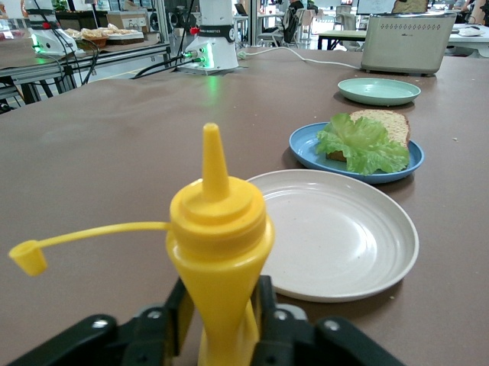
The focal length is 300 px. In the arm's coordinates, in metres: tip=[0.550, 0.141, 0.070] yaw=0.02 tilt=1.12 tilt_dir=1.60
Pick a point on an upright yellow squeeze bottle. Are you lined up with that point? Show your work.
Upright yellow squeeze bottle: at (220, 229)
Going straight down, the gripper lands at: (233, 363)
Offset right in the picture: about 0.003 m
Offset up in the picture: about -0.026 m (measured parallel to the ground, though from here the point appears above the landing spot)
Picture right, in the arm's axes = (cos(yaw), sin(yaw)) = (cos(0.02), sin(0.02)) = (1.000, 0.020)
Picture up, in the arm's axes = (-sin(yaw), cos(yaw)) = (-0.020, 1.000)
Move = offset right * picture right + offset up * picture up = 0.003 * (1.000, 0.020) + (-0.026) * (-0.020, 1.000) = (0.004, -0.026) m
Goal = tip + move = (0.550, 0.141) + (0.004, -0.026) = (0.554, 0.115) m
Distance to move = sqrt(0.004^2 + (-0.026)^2) = 0.026 m
Lined up (within 0.02 m)? 0.026 >= 0.02, so no
